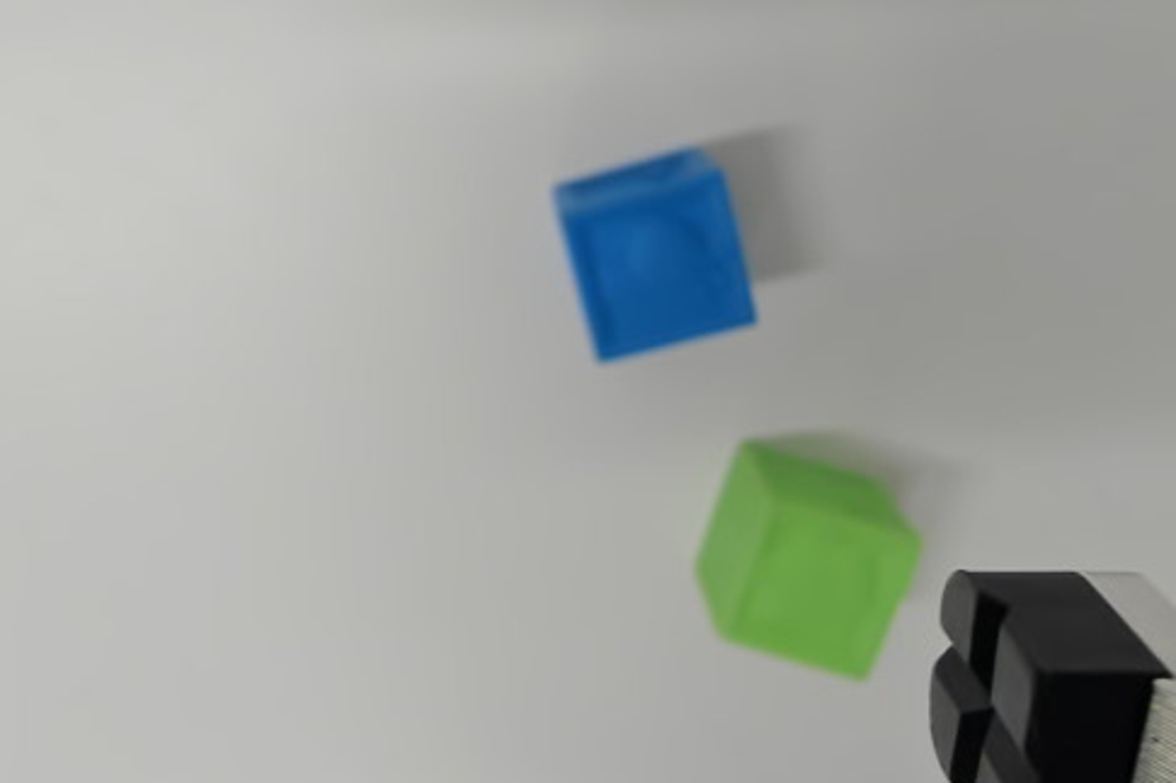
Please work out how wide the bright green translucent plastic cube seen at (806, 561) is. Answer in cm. Probably around 7.2 centimetres.
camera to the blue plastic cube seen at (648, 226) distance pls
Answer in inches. I'd estimate 15.7 inches.
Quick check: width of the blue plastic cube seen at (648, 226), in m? It measures about 0.054 metres.
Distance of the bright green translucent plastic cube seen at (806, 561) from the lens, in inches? Around 16.6 inches.
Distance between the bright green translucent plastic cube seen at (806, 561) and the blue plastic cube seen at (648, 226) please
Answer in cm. It's about 12.9 centimetres.
